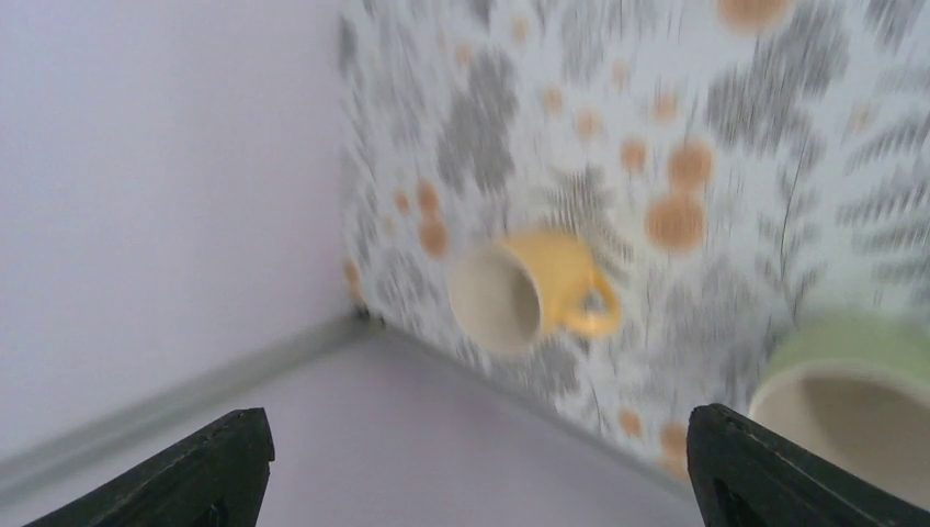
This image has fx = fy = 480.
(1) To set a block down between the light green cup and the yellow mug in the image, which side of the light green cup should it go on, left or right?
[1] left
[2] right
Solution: 1
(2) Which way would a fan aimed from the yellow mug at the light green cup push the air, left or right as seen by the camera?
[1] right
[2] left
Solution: 1
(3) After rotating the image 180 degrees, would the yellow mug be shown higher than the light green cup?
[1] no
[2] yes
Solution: 1
